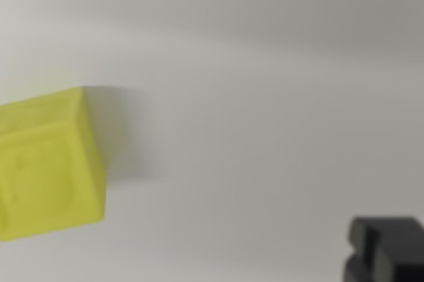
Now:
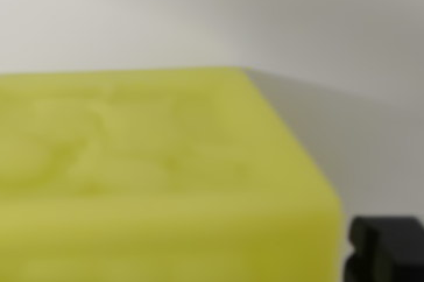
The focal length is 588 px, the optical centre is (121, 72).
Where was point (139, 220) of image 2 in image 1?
[30, 132]
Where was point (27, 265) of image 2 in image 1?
[6, 149]
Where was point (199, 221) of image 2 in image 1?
[45, 130]
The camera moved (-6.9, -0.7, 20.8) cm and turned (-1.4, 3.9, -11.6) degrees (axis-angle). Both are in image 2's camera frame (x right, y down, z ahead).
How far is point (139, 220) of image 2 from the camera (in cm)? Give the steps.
Same point in image 1: (30, 132)
Lens distortion: small
With the camera's turn undone = (30, 132) rotated by (1.4, -3.9, 11.6) degrees = (-20, 95)
Shift in x = -20 − 139 = -159 px
Pixels from centre = -20 − 121 = -141 px
Depth = (focal length × move right − pixels from centre × move ahead) / shift = (588 × (-6.9) − (-141) × 20.8) / (-159) = (-4057.2 − (-2932.8)) / (-159) = -1124.4 / (-159) = 7.1 cm
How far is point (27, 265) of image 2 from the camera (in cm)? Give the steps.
Same point in image 1: (6, 149)
Lens distortion: small
With the camera's turn undone = (6, 149) rotated by (1.4, -3.9, 11.6) degrees = (-48, 107)
Shift in y = 107 − 265 = -158 px
Pixels from centre = 107 − 72 = 35 px
Depth = (focal length × move down − pixels from centre × move ahead) / shift = (588 × (-0.7) − 35 × 20.8) / (-158) = (-411.6 − 728) / (-158) = -1139.6 / (-158) = 7.2 cm
